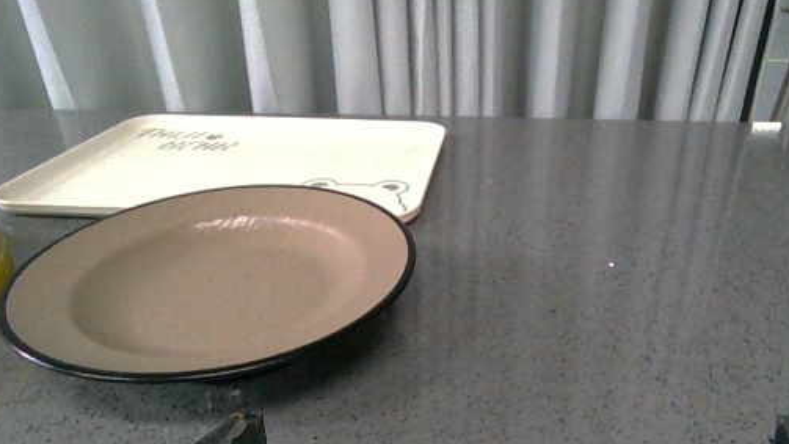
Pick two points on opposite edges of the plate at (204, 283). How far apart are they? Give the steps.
Real size ~ 21.6 cm
Opposite edges: (0, 327), (415, 244)
Apparent size = sqrt((415 - 0)**2 + (327 - 244)**2) = 423 px
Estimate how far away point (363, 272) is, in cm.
37.8
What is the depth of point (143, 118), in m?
0.75
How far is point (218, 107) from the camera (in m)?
0.84
